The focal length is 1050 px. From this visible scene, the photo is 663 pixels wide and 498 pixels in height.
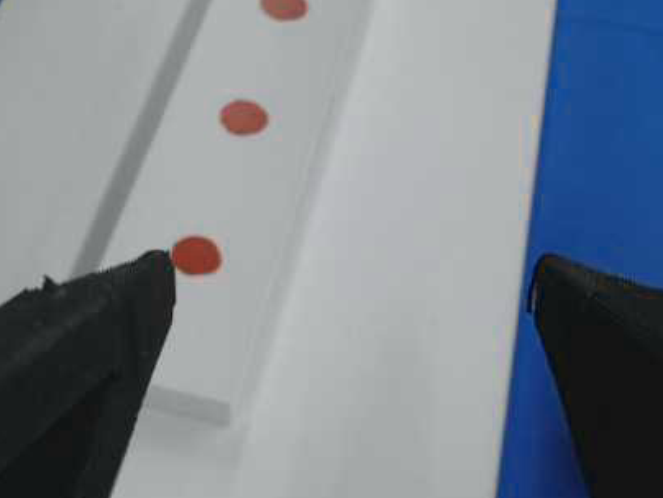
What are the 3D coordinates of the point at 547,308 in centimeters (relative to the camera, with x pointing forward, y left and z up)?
(15.8, -3.3, -0.9)

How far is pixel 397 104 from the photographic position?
41.7 cm

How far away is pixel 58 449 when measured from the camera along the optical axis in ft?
0.451

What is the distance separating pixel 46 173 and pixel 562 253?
0.634ft

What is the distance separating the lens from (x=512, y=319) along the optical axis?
14.56 inches

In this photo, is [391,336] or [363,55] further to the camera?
[363,55]

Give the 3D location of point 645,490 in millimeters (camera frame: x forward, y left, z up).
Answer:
(130, -39, -30)

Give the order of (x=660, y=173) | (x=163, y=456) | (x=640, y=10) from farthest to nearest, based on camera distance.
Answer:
(x=640, y=10) > (x=660, y=173) > (x=163, y=456)

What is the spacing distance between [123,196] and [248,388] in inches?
3.52

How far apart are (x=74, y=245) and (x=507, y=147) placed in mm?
170

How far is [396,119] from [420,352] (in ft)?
0.337

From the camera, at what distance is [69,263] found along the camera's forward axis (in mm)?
365

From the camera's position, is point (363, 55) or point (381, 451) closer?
point (381, 451)

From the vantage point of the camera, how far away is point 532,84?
0.430m

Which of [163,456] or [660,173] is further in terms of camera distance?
[660,173]

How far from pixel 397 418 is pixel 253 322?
5.7cm

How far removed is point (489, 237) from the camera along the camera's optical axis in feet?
1.271

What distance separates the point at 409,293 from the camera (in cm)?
37.1

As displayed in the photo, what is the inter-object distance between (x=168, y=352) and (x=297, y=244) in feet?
0.228

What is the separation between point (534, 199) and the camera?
15.89 inches

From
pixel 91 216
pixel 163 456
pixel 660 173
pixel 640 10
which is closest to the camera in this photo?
pixel 163 456

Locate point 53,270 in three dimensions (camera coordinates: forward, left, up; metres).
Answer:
(0.363, 0.096, -0.007)

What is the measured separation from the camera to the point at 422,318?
0.366 metres
